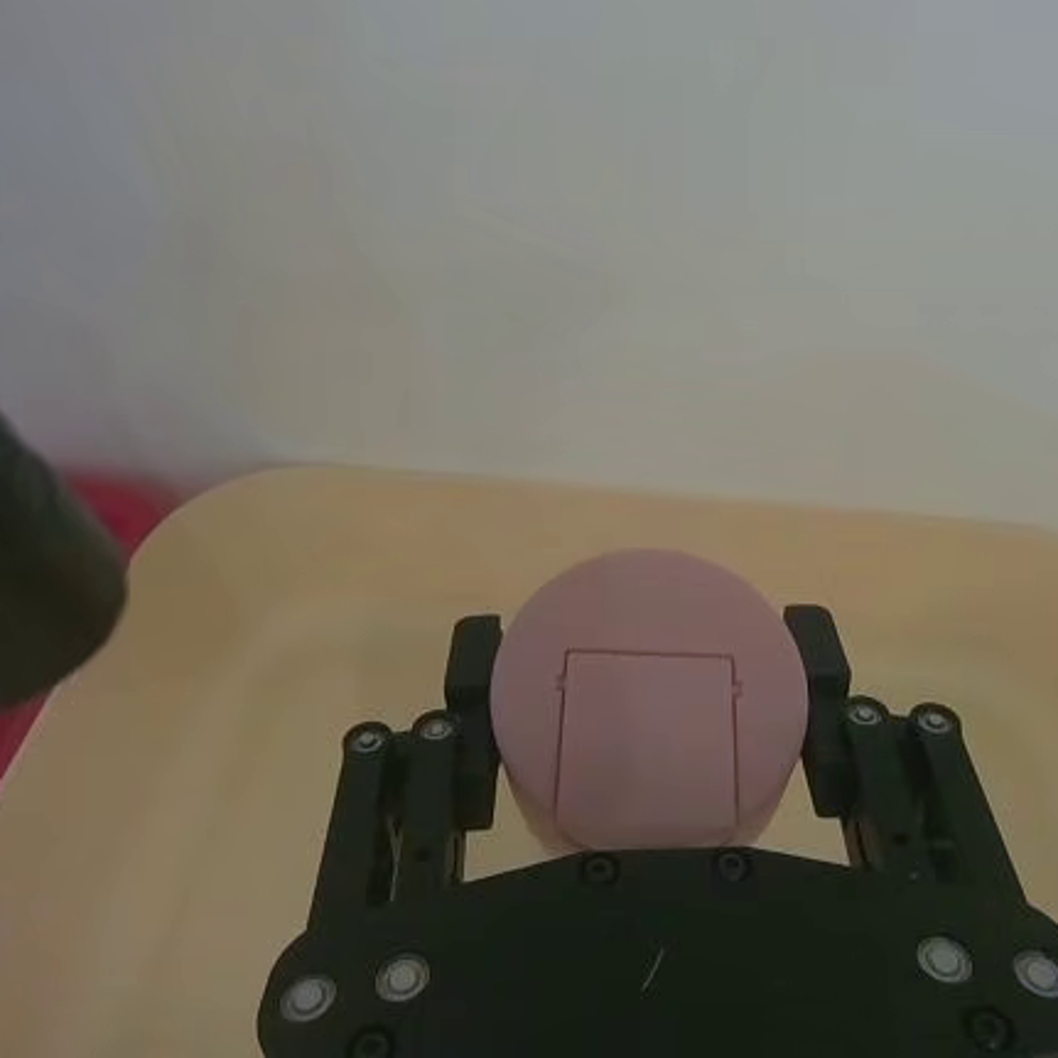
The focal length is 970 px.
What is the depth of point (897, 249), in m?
0.285
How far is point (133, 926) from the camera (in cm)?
30.9
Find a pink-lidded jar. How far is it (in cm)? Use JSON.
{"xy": [639, 727], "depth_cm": 14.9}
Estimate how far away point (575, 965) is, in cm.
10.1
